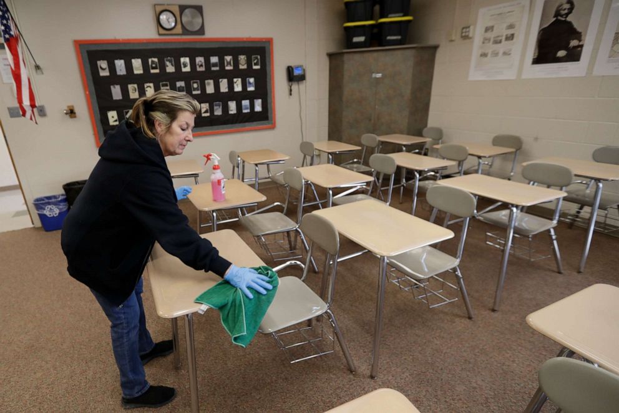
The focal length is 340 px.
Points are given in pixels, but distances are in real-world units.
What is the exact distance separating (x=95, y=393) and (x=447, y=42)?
5183 millimetres

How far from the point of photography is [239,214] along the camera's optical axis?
277cm

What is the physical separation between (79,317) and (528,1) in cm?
509

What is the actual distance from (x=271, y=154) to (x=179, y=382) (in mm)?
2741

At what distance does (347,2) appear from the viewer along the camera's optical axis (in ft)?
15.2

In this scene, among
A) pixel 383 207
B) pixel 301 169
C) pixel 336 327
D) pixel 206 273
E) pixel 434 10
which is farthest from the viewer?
pixel 434 10

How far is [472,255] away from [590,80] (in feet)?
7.06

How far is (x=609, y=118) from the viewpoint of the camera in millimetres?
3270

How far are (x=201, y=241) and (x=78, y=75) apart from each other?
12.2 ft

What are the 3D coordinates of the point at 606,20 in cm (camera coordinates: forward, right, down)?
(314, 275, -172)

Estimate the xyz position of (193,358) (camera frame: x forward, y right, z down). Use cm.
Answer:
(129, -44, 58)

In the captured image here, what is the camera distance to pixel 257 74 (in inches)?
185

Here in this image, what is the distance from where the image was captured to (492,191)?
2.41 metres

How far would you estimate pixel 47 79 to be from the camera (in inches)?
144

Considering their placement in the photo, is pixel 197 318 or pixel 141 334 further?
pixel 197 318

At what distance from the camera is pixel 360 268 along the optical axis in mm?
2828

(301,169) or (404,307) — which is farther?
(301,169)

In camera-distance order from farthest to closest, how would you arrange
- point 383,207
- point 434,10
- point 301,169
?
1. point 434,10
2. point 301,169
3. point 383,207

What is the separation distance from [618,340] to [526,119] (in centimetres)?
358

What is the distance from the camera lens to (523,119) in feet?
12.9

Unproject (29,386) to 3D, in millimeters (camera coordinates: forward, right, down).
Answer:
(1750, -1440, 925)

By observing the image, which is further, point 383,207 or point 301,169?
point 301,169

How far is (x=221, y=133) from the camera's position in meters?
4.68
